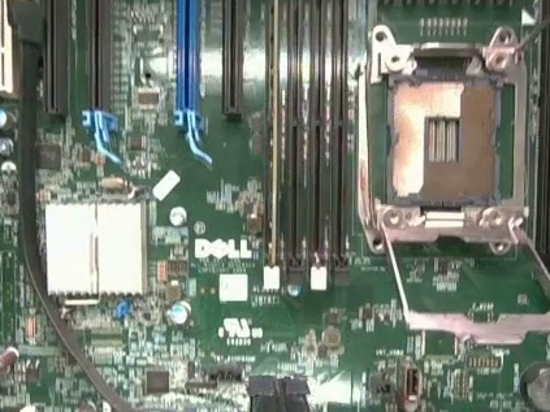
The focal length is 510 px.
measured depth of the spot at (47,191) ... 24cm
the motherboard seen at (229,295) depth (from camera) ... 24cm
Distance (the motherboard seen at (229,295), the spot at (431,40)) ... 15cm
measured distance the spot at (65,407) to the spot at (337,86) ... 20cm
